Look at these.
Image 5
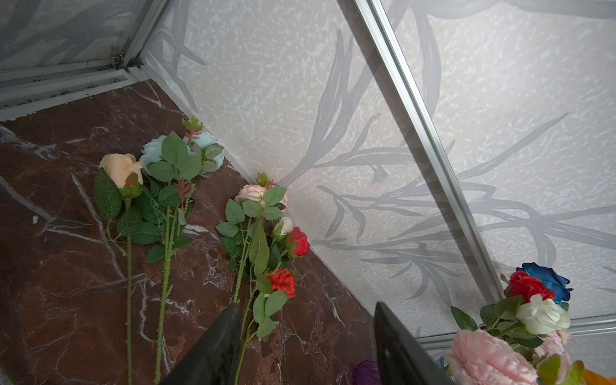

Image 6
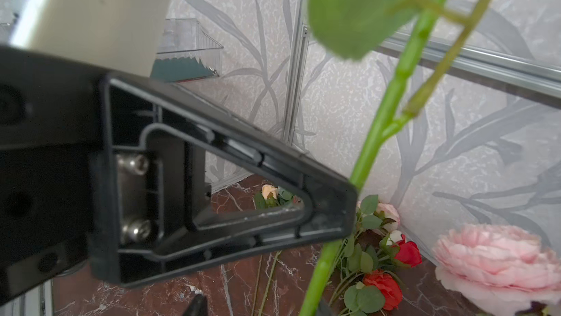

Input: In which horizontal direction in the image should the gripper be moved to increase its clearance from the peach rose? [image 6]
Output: Left.
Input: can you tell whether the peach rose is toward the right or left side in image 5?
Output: Left.
